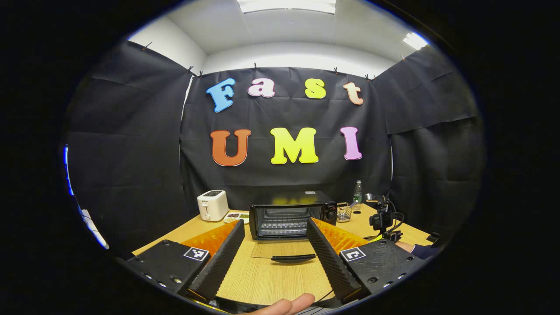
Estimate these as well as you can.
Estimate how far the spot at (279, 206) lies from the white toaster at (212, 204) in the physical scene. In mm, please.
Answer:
351
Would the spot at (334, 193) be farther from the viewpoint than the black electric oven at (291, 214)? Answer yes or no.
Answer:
yes
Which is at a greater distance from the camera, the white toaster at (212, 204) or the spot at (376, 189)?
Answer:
spot at (376, 189)
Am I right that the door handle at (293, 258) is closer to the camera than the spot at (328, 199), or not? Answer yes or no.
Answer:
yes
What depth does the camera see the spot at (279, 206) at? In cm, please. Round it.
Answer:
44
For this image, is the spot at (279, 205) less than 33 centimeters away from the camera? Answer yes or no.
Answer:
no
